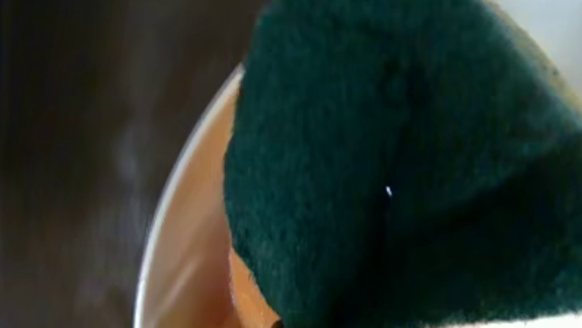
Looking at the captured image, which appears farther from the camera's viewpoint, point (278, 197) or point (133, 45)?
point (133, 45)

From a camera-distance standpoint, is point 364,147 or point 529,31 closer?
point 364,147

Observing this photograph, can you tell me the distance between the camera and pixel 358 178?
0.081 m

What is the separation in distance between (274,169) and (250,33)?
3.9 centimetres

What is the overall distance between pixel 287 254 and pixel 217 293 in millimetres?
36

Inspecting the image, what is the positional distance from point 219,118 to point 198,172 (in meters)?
0.013

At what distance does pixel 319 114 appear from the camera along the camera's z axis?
8.3 centimetres

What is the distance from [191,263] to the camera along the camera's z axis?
0.370 feet

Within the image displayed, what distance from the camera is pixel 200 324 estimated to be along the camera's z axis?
0.373ft

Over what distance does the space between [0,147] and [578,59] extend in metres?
0.136

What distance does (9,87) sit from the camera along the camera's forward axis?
111 millimetres

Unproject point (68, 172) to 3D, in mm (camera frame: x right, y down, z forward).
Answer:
(-51, 2, 114)

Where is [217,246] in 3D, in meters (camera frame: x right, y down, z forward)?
(-0.017, 0.019, 0.112)

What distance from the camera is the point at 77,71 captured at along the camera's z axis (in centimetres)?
11.1

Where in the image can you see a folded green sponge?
(439, 173)

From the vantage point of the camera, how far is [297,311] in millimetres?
84

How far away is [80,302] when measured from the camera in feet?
0.395
